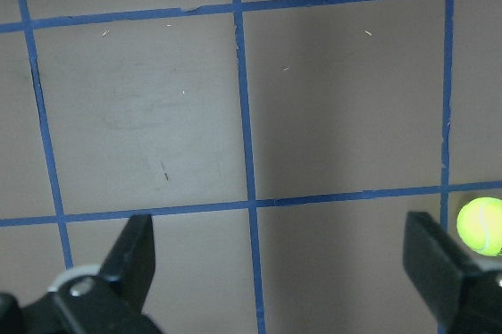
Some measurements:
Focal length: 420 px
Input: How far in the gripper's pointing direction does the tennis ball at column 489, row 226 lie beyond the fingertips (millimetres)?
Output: 291
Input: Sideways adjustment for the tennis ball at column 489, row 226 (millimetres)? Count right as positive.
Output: 253
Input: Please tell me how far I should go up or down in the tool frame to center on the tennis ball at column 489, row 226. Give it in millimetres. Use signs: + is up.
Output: -142
